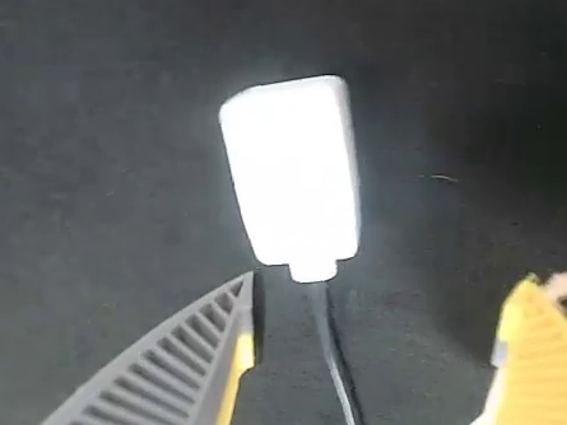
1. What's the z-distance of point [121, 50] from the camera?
171 mm.
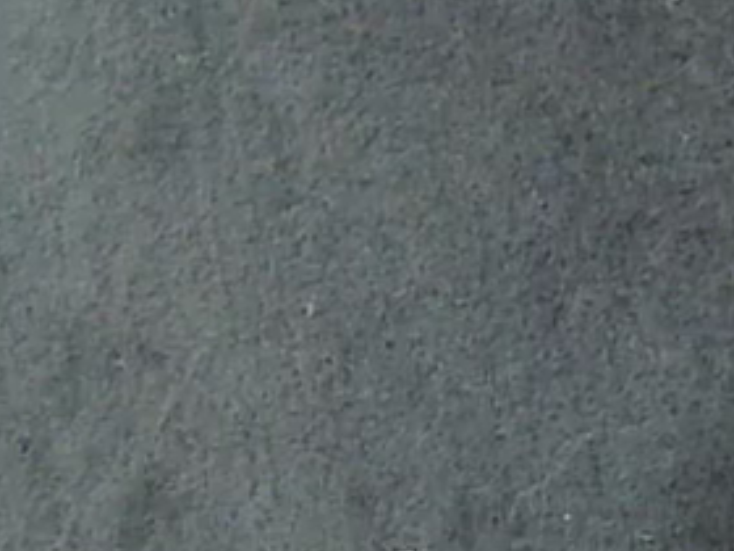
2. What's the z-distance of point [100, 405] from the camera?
203 mm.
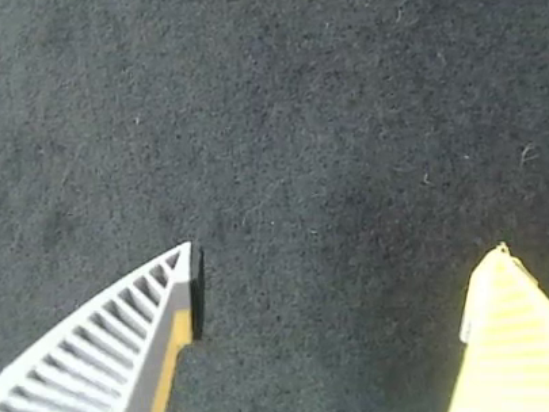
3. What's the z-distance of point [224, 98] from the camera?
175 mm.
